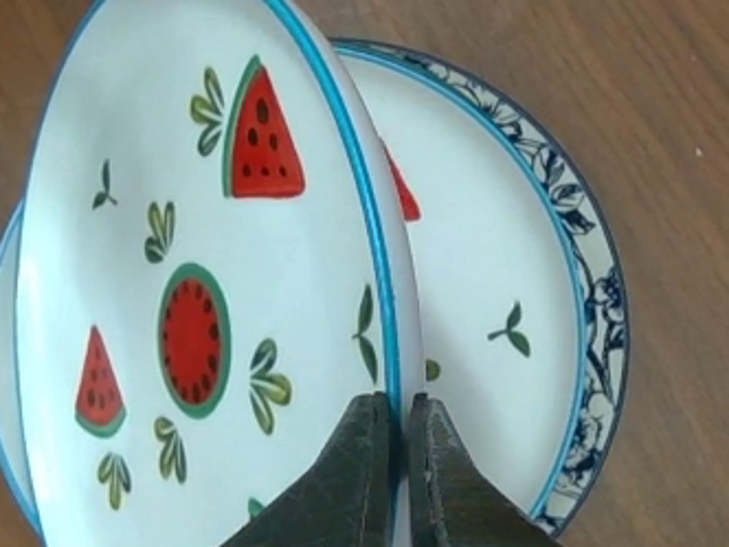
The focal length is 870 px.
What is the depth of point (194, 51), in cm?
21.2
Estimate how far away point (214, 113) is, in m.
0.210
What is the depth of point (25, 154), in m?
0.343
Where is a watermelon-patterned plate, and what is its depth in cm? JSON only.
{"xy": [501, 209], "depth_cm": 29.4}
